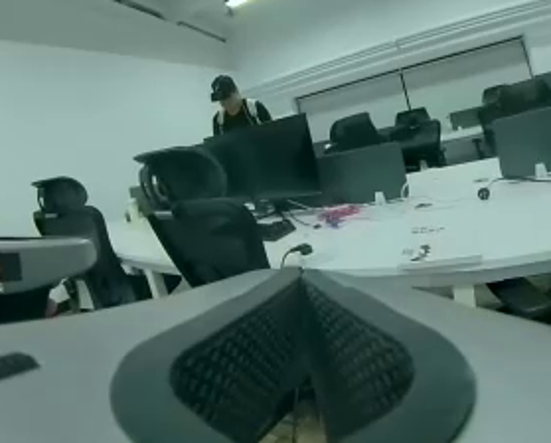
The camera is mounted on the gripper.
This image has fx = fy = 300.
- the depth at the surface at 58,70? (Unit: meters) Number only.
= 2.38
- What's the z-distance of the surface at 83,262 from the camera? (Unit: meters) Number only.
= 0.21
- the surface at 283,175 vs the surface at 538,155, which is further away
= surface at 283,175
